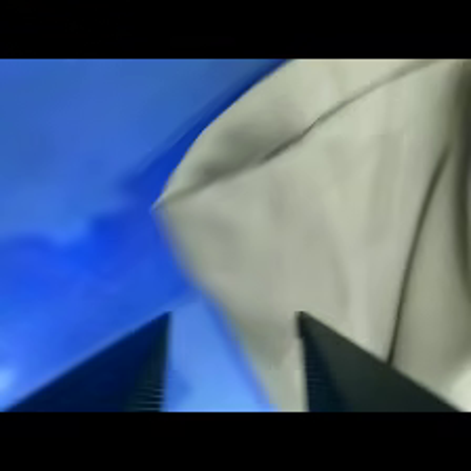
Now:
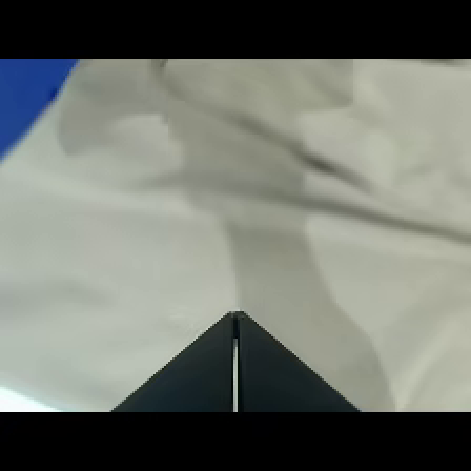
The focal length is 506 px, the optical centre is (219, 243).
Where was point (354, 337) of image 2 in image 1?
out of view
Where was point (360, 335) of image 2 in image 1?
out of view
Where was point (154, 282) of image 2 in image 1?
out of view
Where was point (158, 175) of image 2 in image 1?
out of view
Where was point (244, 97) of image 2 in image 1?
out of view
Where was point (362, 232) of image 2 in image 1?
out of view
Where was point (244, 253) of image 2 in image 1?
out of view
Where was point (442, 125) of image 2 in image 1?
out of view
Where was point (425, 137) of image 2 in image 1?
out of view
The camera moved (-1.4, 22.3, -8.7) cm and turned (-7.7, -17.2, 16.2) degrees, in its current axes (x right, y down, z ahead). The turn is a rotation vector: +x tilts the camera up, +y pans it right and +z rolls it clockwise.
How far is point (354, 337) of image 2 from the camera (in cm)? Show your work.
Match in image 1: out of view, so can't triangulate
Depth: about 34.9 cm
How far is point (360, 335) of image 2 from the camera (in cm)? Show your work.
Match in image 1: out of view, so can't triangulate
Depth: about 35.0 cm
